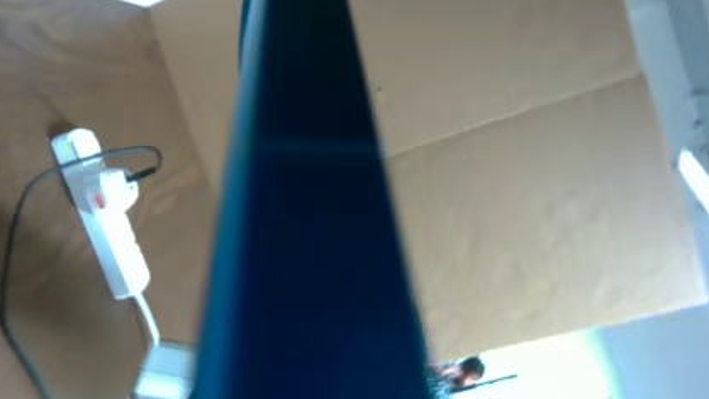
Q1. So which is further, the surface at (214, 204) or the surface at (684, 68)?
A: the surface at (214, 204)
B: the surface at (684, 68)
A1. B

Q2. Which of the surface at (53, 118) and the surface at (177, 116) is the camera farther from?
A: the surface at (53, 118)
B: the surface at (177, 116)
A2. B

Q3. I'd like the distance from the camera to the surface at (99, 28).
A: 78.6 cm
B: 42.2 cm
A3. A

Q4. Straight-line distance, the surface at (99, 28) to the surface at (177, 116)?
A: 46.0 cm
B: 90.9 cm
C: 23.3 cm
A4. C

